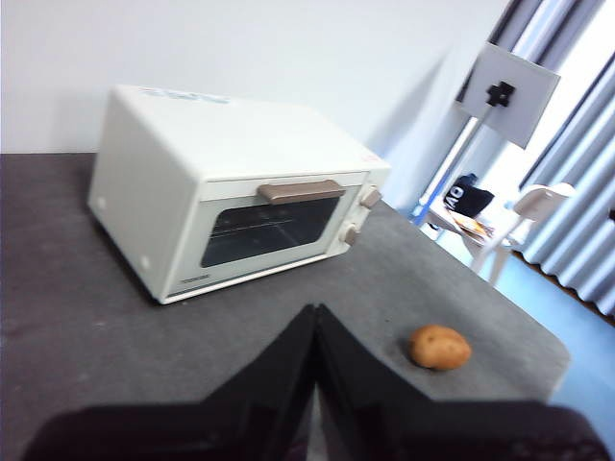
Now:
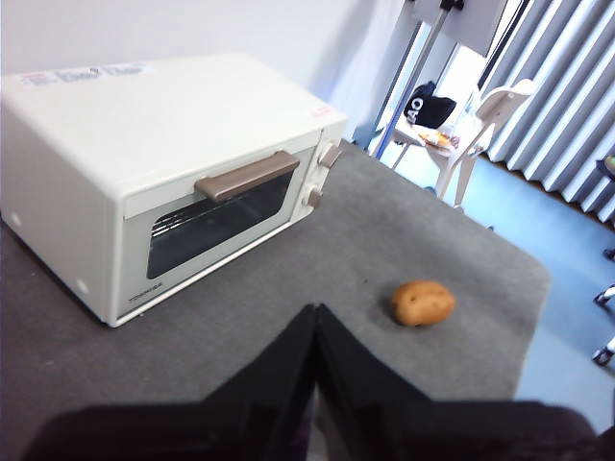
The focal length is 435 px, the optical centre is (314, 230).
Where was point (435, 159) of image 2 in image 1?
[469, 246]
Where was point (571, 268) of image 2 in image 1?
[601, 381]
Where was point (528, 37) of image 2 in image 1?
[571, 149]
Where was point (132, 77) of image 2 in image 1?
[220, 105]
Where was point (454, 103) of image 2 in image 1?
[492, 196]
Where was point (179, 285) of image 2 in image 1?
[221, 283]
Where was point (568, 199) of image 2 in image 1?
[603, 311]
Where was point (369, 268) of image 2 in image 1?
[392, 311]
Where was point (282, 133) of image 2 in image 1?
[333, 166]
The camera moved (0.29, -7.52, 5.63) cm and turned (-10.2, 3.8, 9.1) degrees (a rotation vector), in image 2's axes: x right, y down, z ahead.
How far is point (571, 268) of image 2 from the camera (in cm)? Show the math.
In image 1: (601, 381)
Lens distortion: small
Without the rotation = (601, 381) rotated by (10.2, -3.8, -9.1) degrees = (565, 254)
Disparity in y = 254 − 268 = -14 px
Pixels from centre = 254 − 230 = 24 px
Depth = (focal length × move down − pixels from centre × move ahead) ÷ disparity = (435 × (-7.52) − 24 × 5.63) ÷ (-14) = (-3271.2 − 135.12) ÷ (-14) = -3406.32 ÷ (-14) = 243.3 cm
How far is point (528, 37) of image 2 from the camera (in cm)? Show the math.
In image 1: (571, 149)
Lens distortion: small
Without the rotation = (571, 149) rotated by (10.2, -3.8, -9.1) degrees = (525, 31)
Disparity in y = 31 − 37 = -6 px, too small to triangulate
Estimated depth ≈ 285.1 cm
